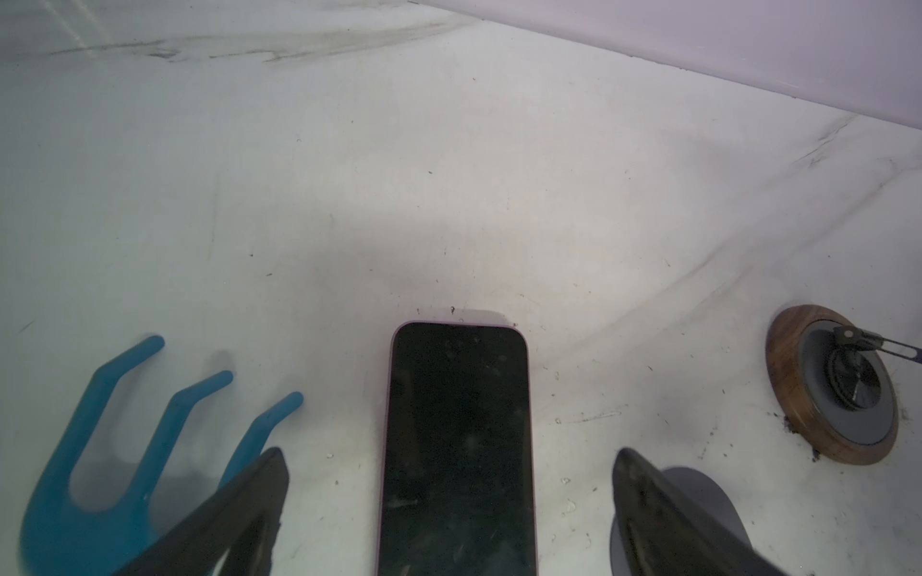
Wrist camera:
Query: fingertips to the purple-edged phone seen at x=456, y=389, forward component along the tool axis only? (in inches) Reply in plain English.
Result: Counting only the direction the gripper points, the purple-edged phone seen at x=456, y=389 is ahead of the jaw tips by 2.3 inches.
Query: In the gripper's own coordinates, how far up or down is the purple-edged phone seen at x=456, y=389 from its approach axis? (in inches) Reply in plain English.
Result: The up/down offset of the purple-edged phone seen at x=456, y=389 from the tool axis, in the end effector's frame, is 1.1 inches down.
